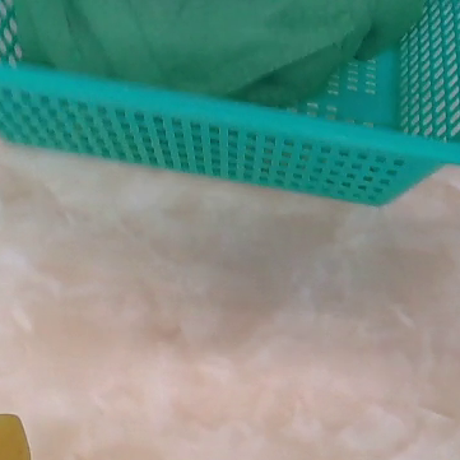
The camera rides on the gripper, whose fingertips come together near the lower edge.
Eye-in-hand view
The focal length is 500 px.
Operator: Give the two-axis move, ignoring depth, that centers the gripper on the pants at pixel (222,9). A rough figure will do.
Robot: Left by 28 millimetres, up by 72 millimetres
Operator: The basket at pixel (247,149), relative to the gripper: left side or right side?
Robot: Left
